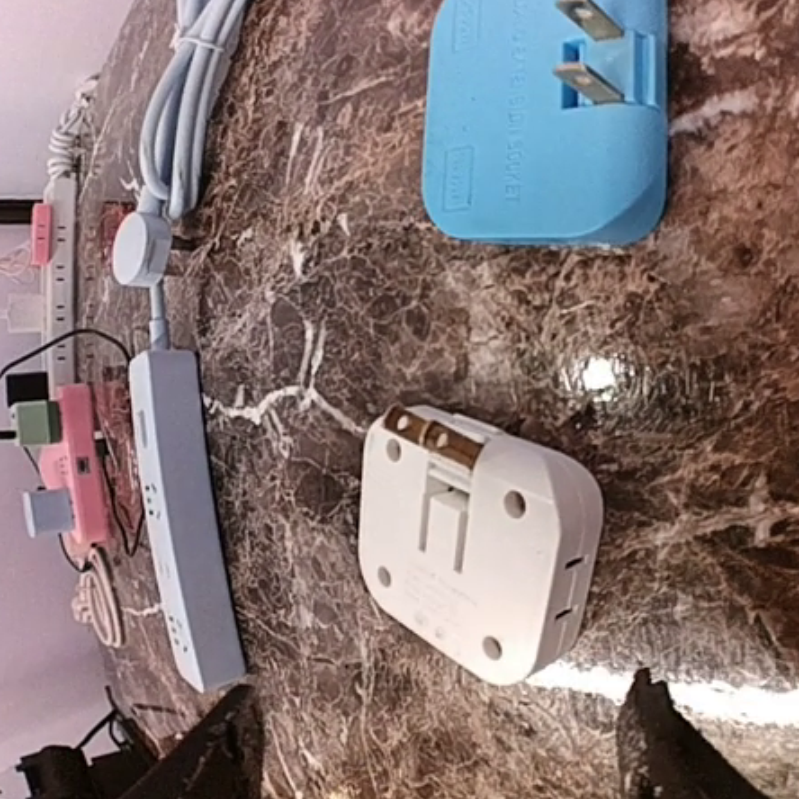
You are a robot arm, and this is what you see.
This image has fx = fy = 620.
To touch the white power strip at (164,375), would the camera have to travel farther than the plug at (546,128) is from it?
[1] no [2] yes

[2]

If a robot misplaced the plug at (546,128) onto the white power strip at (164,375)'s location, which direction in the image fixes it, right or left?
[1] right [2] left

[1]

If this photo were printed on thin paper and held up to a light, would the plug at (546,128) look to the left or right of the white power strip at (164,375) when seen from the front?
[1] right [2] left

[1]

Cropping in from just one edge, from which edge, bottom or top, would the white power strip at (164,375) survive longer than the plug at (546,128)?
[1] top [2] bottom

[1]

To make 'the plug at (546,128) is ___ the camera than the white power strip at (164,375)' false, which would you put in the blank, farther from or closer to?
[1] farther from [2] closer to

[1]

